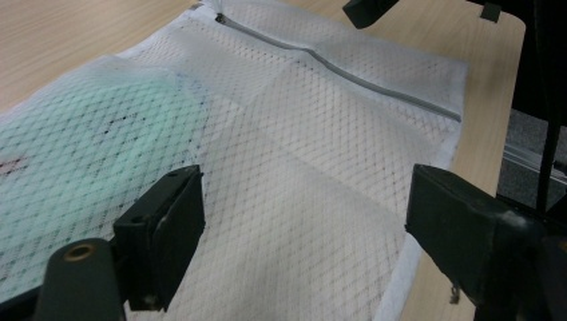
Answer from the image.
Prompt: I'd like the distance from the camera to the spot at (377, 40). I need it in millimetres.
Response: 319 millimetres

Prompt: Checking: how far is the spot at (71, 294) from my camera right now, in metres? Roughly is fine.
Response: 0.05 metres

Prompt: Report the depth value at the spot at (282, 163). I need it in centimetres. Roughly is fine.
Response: 21 centimetres

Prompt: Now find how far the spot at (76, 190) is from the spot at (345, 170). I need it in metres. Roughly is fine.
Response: 0.17 metres

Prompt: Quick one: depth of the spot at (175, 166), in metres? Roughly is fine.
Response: 0.19 metres

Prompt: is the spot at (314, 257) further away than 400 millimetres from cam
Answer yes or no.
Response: no

